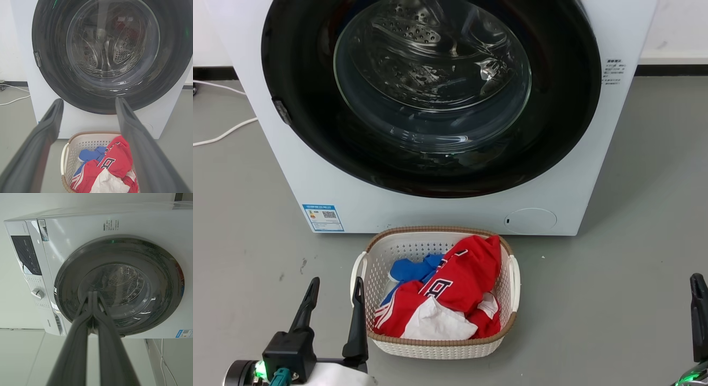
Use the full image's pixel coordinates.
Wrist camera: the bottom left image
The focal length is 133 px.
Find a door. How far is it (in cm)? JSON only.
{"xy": [118, 286], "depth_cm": 57.8}
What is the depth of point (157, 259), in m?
0.404
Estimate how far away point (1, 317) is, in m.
1.566
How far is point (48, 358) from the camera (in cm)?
131.9
